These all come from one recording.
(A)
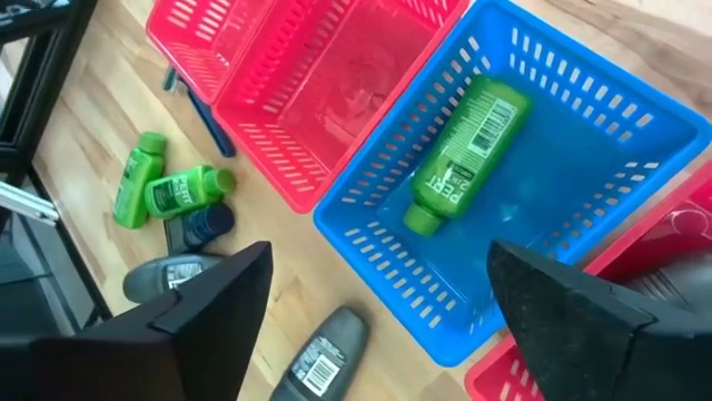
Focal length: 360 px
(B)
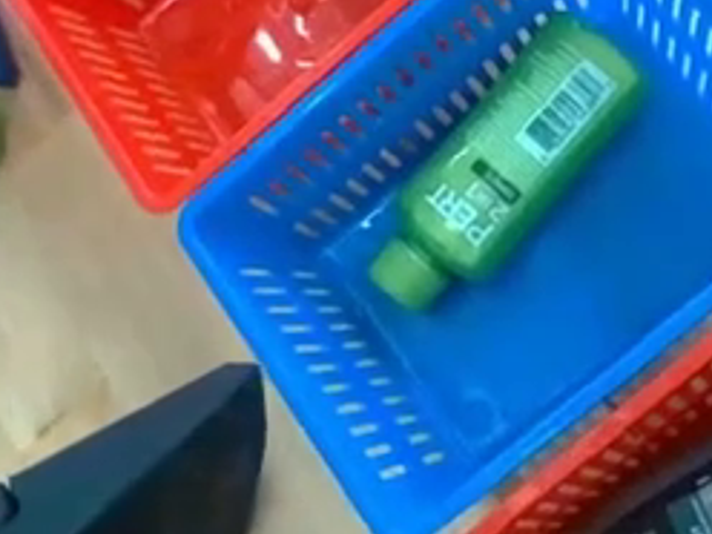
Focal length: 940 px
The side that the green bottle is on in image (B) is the right.
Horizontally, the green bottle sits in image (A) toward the right.
